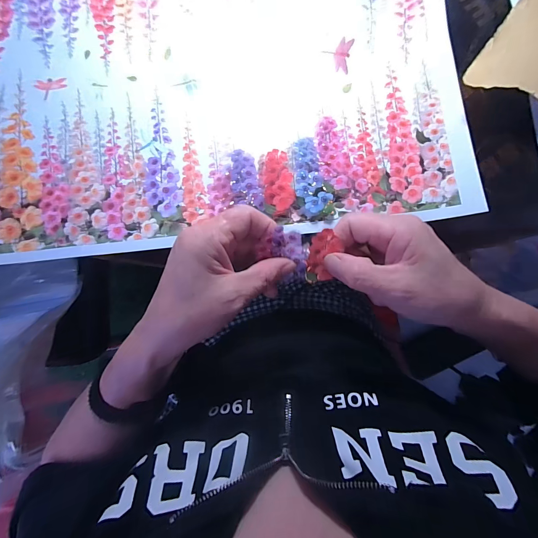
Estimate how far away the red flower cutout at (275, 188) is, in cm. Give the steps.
Edges: (271, 150), (284, 218)
Real span ≈ 6.5 cm
Span in pixels = √((284 − 271)² + (218 − 150)²) = 69 px
Focal length ≈ 310 px
Distance = focal length × real span / span in pixels = 310 × 6.5 / 69 = 29.2 cm
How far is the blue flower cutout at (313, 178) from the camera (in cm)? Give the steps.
Edges: (299, 139), (321, 220)
Real span ≈ 8.1 cm
Span in pixels = √((321 − 299)² + (220 − 139)²) = 84 px
Distance = focal length × real span / span in pixels = 310 × 8.1 / 84 = 29.9 cm
